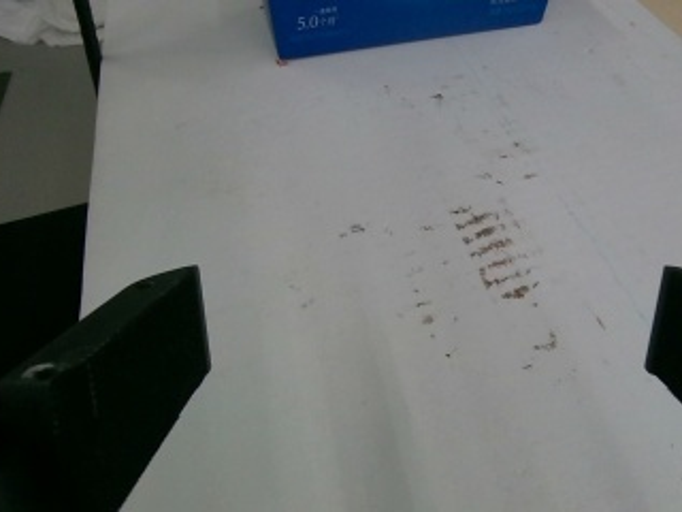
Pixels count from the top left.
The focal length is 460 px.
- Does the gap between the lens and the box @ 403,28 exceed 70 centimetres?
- nope
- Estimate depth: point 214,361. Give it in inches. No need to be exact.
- 10 inches
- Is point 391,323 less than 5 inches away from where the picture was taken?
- nope
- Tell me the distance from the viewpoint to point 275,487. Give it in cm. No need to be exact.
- 21 centimetres
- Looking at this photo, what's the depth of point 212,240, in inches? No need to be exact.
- 11 inches
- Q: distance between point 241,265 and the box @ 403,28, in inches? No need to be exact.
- 10 inches
